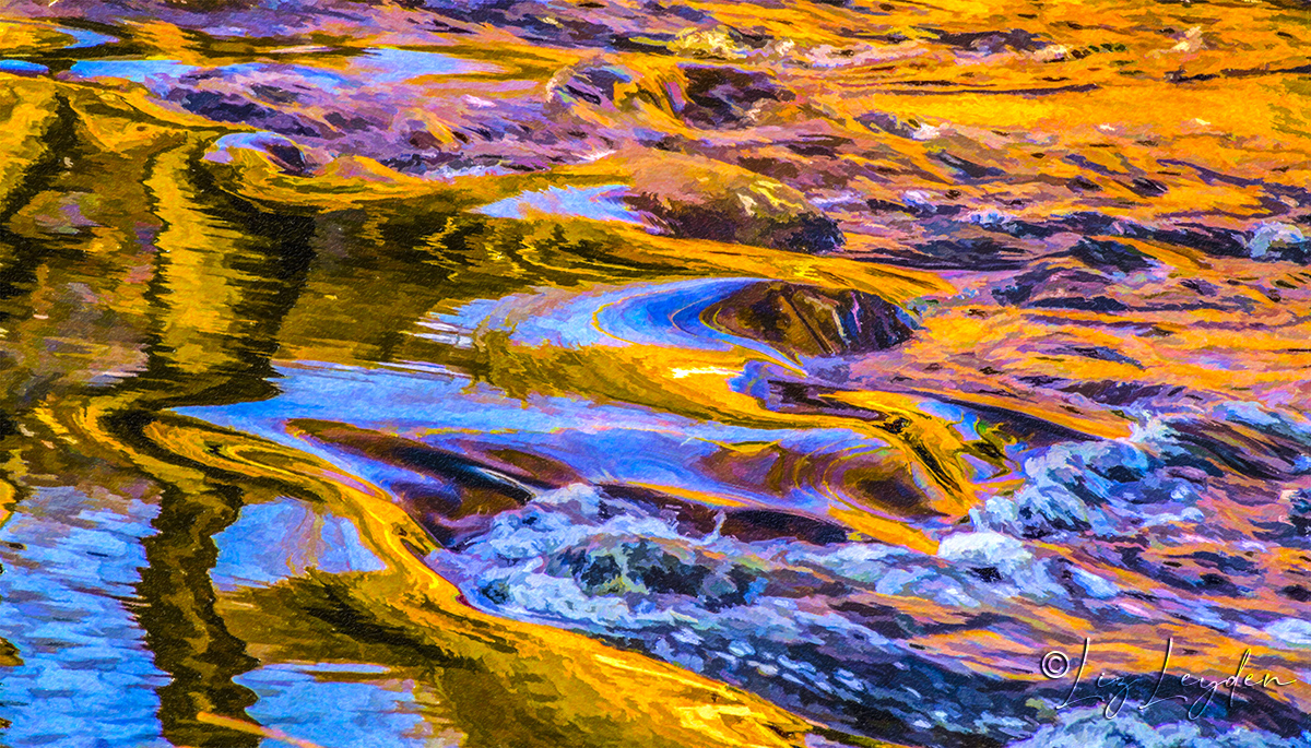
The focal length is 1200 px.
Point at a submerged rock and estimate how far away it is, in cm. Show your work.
Pixel: (812, 320)
Opposite edges: (707, 309), (909, 328)
Apparent size = sqrt((909 - 707)^2 + (328 - 309)^2) = 203 px
Physical size ≈ 40.0 cm
Depth = focal length * physical size / apparent size = 1200 * 40.0 / 203 = 236.5 cm
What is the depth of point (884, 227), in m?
2.722
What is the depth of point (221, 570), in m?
1.716
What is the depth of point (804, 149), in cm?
291.2
